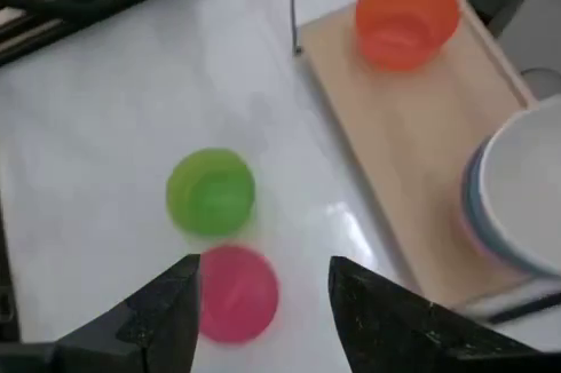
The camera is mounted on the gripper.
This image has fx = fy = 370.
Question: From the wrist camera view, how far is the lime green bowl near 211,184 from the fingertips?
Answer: 0.413 meters.

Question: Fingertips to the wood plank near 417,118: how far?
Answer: 0.414 meters.

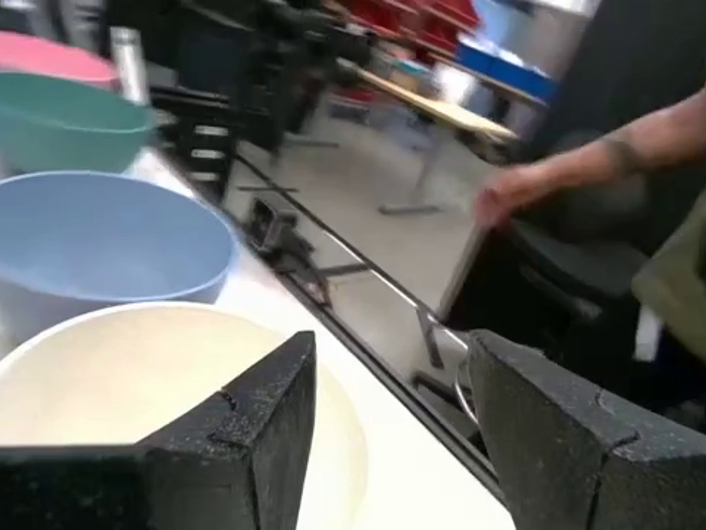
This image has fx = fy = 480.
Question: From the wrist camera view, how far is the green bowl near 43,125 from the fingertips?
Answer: 0.411 meters.

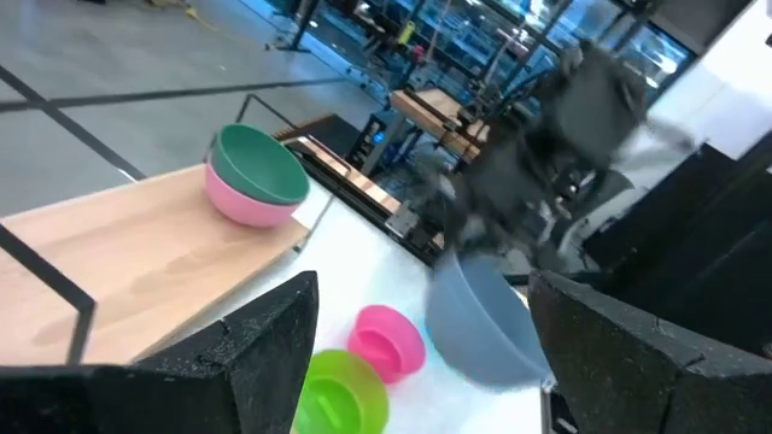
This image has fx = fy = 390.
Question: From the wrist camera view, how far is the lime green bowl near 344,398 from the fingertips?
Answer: 0.440 meters.

